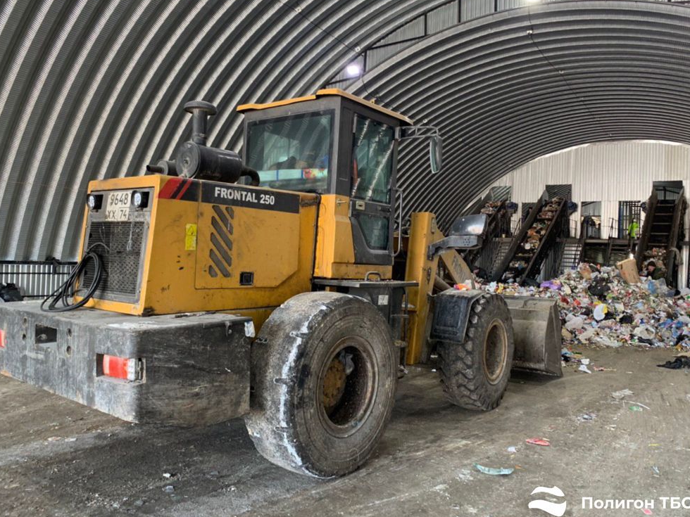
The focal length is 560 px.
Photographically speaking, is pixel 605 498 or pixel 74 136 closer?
pixel 605 498

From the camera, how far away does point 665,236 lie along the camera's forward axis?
1764cm

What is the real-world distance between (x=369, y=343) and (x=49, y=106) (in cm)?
743

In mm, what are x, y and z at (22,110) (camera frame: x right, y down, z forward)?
(-4865, -2244, 8441)

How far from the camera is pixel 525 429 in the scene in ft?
15.1

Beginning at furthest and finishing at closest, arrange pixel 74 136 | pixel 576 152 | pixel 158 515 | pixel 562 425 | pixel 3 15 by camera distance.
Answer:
pixel 576 152 > pixel 74 136 > pixel 3 15 > pixel 562 425 > pixel 158 515

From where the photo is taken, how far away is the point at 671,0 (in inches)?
403

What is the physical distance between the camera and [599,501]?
3279mm

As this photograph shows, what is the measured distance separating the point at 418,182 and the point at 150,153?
9.06 metres

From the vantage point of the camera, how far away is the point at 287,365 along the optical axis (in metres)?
3.14

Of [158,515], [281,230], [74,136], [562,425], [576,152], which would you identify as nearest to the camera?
[158,515]

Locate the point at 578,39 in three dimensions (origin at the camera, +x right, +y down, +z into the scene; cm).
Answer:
(513, -483, 1229)

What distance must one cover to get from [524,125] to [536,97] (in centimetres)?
242

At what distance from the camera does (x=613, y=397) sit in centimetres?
576

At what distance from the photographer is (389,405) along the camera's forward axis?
12.6 ft

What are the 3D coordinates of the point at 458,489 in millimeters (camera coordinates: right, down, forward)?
(677, 1378, 3357)

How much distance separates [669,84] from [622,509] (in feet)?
45.3

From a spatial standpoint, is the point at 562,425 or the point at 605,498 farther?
the point at 562,425

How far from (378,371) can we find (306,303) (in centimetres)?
77

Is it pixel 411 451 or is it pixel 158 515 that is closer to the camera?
pixel 158 515

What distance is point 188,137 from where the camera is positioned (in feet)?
34.7

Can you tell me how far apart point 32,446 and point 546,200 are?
66.7 ft

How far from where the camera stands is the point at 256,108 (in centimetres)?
453
